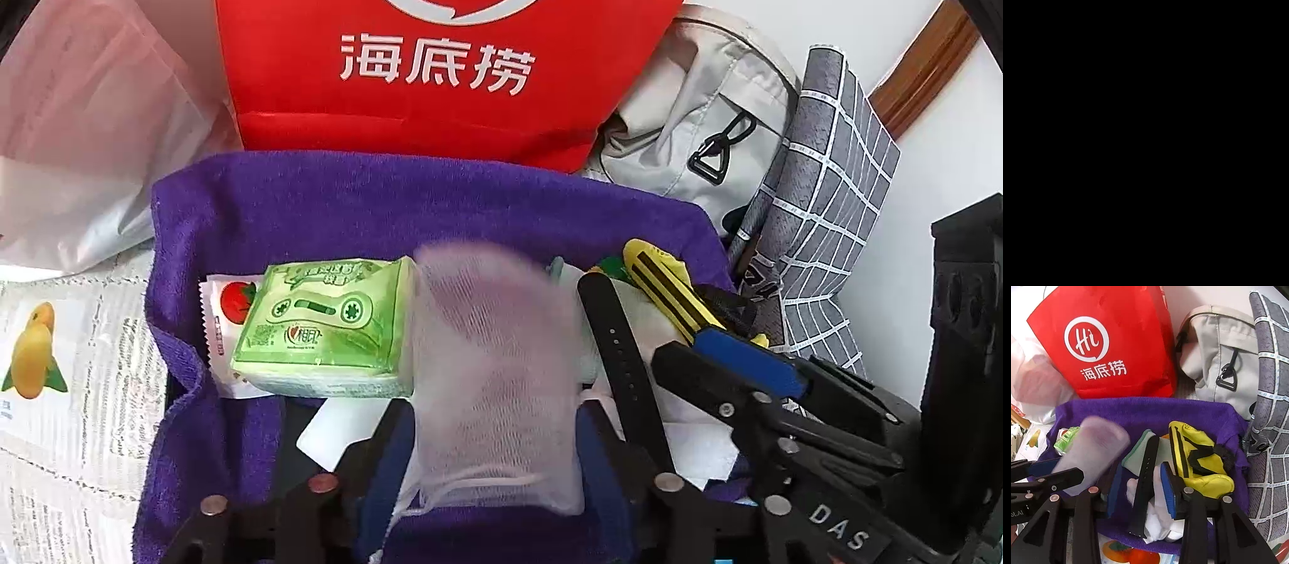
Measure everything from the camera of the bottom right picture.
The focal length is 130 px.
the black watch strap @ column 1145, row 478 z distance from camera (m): 0.15
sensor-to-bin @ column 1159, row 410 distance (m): 0.22
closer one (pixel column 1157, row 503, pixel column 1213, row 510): pixel column 1213, row 510
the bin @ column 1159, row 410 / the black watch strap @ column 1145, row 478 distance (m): 0.11
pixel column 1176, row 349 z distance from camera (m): 0.21
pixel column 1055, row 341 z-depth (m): 0.15
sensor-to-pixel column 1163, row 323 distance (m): 0.14
